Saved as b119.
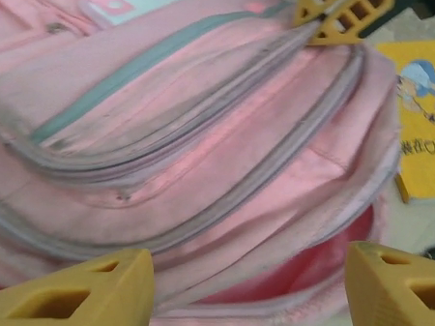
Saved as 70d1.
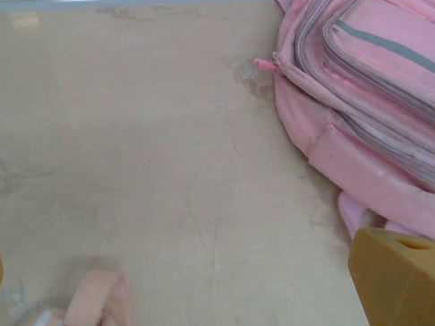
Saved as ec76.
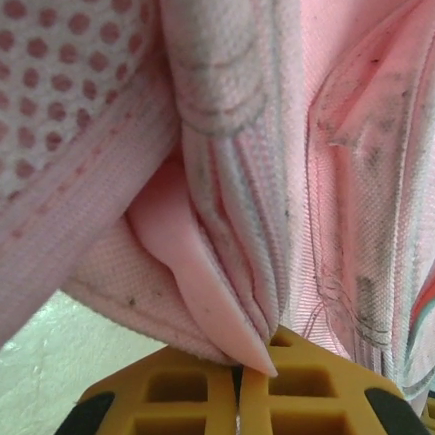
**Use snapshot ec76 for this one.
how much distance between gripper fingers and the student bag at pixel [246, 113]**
6.0 cm.

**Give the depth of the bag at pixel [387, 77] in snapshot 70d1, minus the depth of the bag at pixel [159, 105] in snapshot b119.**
13.5 cm.

